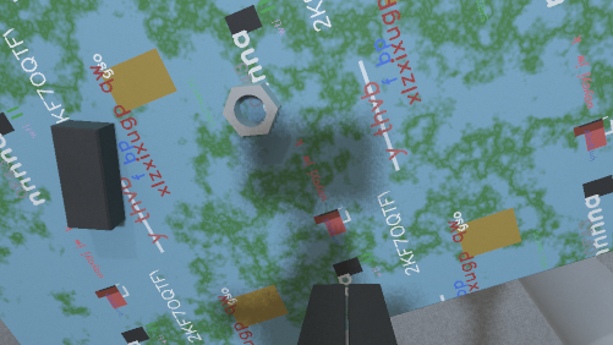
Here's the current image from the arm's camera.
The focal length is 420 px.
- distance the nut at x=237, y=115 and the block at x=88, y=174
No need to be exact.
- I get 3 inches.
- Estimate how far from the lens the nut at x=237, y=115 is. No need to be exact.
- 9 inches, roughly.
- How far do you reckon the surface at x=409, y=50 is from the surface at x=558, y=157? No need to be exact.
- Somewhere around 4 inches.
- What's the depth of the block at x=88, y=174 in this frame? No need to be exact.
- 9 inches from the camera.
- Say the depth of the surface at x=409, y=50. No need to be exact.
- I'd say 9 inches.
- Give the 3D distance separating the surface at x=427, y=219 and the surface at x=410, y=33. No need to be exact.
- About 4 inches apart.
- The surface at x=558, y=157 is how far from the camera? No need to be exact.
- Depth: 9 inches.
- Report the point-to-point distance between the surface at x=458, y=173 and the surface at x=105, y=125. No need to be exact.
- Estimated: 8 inches.
